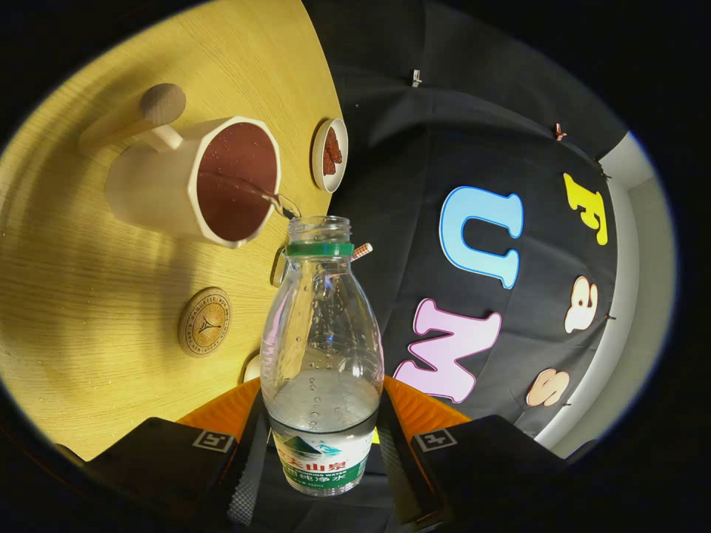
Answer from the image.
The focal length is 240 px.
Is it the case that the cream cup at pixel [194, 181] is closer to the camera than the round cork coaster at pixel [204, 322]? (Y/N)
Y
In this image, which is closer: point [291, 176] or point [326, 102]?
point [291, 176]
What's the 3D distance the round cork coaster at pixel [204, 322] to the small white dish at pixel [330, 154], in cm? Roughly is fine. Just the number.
49
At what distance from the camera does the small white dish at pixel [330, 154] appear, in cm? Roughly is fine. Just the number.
51
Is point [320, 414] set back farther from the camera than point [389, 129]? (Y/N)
N
